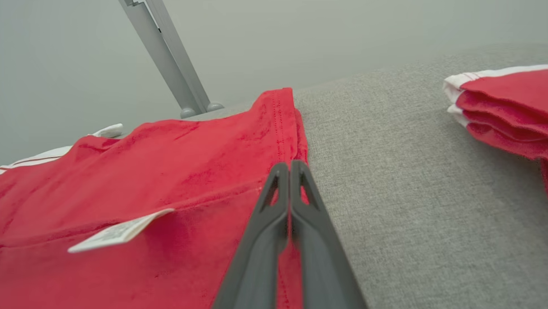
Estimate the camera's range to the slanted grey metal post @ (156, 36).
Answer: 555 mm
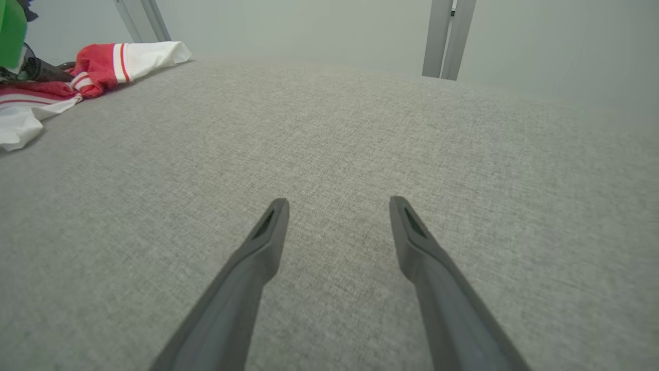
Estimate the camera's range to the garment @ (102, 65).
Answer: 317 mm
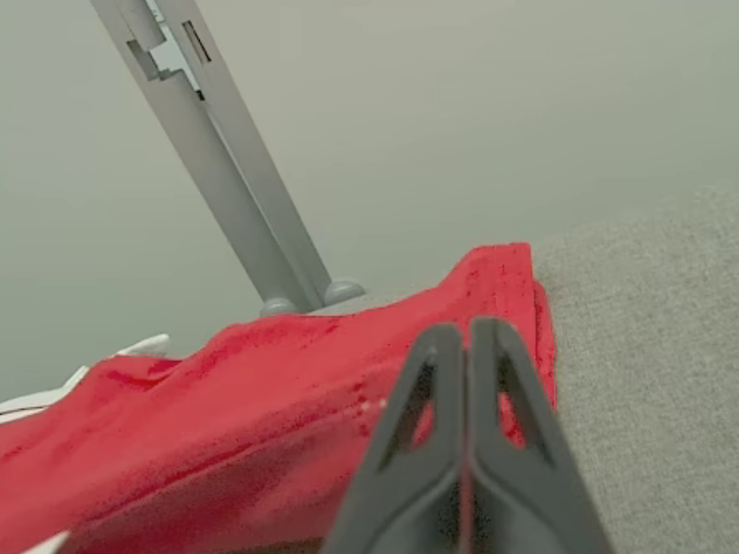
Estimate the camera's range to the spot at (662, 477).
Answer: 256 mm
